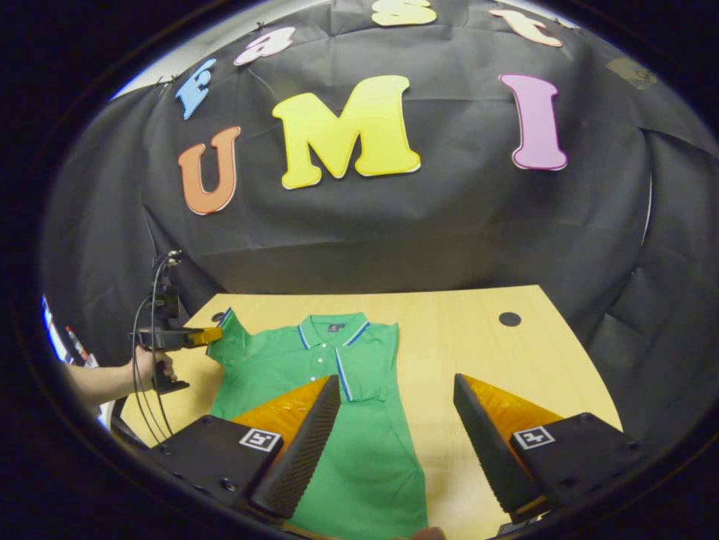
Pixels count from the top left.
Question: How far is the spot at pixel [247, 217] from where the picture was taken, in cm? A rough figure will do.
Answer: 63 centimetres

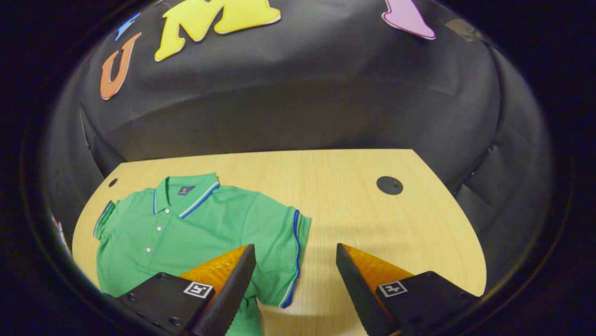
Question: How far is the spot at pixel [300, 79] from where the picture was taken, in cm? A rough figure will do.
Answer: 30 centimetres

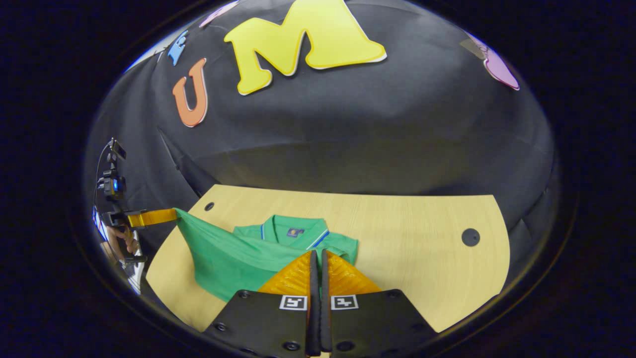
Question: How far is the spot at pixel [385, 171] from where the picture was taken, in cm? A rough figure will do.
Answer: 34 centimetres

